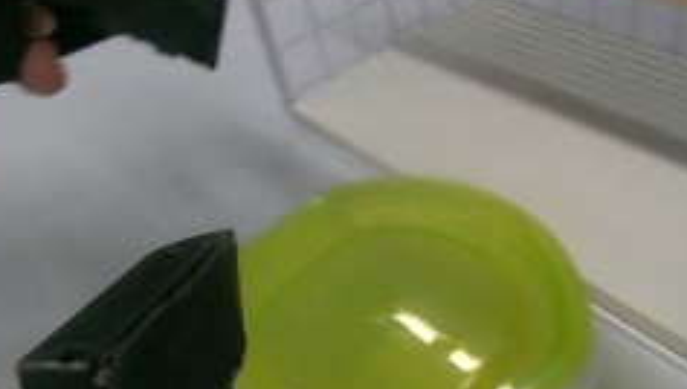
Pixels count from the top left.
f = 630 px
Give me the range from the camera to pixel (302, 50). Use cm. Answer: 42.7 cm
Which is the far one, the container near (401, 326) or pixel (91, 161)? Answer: pixel (91, 161)
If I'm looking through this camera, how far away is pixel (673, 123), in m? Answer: 0.271 m
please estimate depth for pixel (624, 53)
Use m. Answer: 0.323 m
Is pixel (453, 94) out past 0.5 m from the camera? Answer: no
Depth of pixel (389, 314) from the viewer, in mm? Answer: 176 mm
